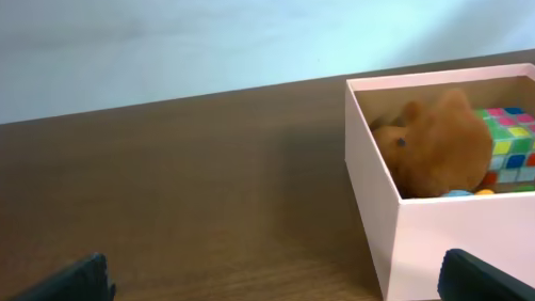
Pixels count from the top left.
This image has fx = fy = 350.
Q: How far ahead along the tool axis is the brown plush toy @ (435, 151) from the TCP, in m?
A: That'd be 0.194 m.
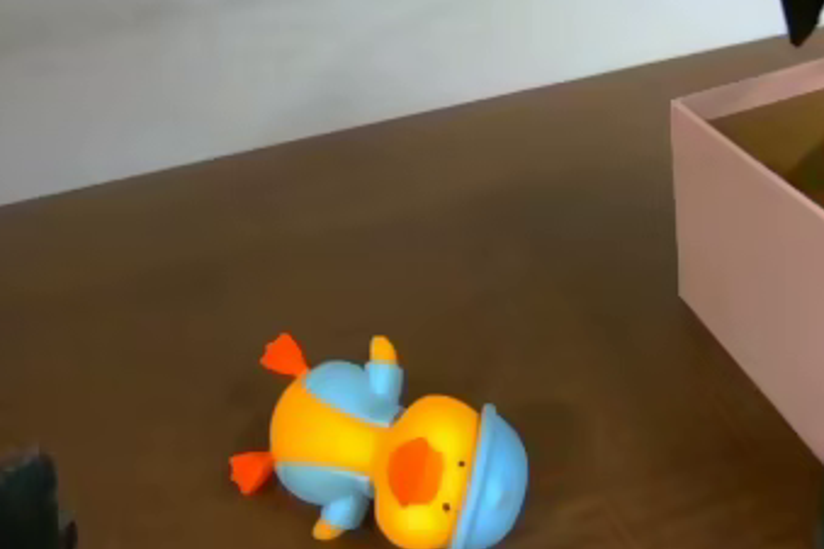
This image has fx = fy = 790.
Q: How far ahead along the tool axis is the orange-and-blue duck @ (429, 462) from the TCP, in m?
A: That'd be 0.133 m.
